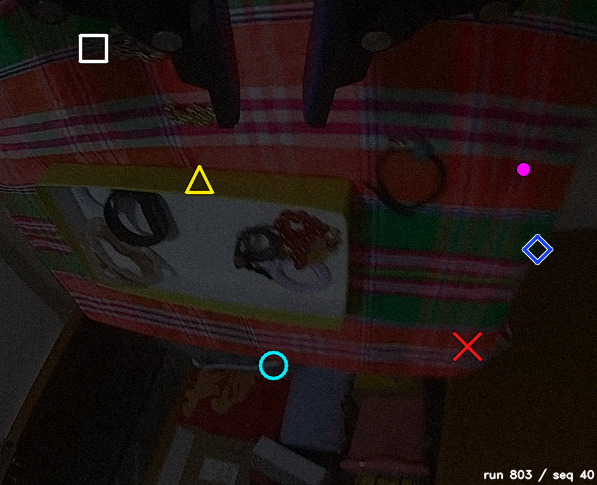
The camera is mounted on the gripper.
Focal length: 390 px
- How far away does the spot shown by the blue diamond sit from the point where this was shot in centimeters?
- 27.2 centimeters
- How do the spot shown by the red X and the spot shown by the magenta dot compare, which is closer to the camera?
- the spot shown by the magenta dot
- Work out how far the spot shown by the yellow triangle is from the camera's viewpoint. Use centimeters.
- 27.5 centimeters
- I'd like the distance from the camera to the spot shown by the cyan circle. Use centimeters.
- 103.7 centimeters
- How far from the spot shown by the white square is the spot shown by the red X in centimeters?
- 44.9 centimeters
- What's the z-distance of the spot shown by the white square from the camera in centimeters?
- 21.9 centimeters
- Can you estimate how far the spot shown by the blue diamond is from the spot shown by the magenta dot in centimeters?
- 8.3 centimeters
